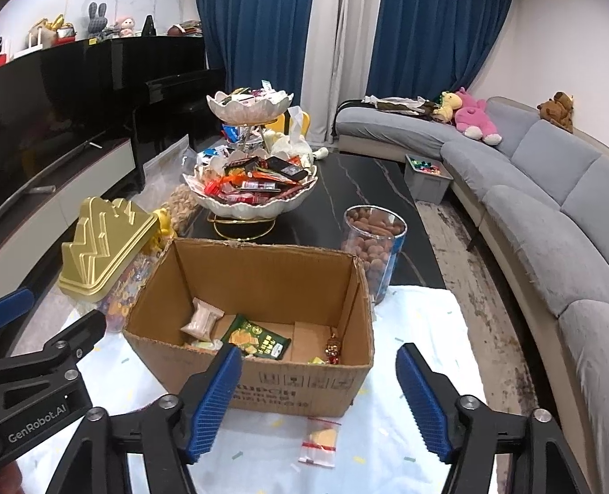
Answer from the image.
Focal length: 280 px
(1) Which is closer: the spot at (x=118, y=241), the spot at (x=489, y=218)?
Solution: Between the spot at (x=489, y=218) and the spot at (x=118, y=241), the nearer to the camera turns out to be the spot at (x=118, y=241).
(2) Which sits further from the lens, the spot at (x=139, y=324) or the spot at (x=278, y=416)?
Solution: Between the spot at (x=278, y=416) and the spot at (x=139, y=324), the more distant from the lens is the spot at (x=278, y=416).
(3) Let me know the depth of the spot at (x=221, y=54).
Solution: As far as I can tell, the spot at (x=221, y=54) is 210.4 centimetres from the camera.
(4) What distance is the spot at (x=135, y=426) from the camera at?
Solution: The spot at (x=135, y=426) sits 6.1 centimetres from the camera.
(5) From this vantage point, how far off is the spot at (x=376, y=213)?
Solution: Along the camera's viewing axis, the spot at (x=376, y=213) is 43.7 centimetres out.
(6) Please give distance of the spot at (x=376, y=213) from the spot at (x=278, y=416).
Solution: The real-world distance between the spot at (x=376, y=213) and the spot at (x=278, y=416) is approximately 33.7 centimetres.
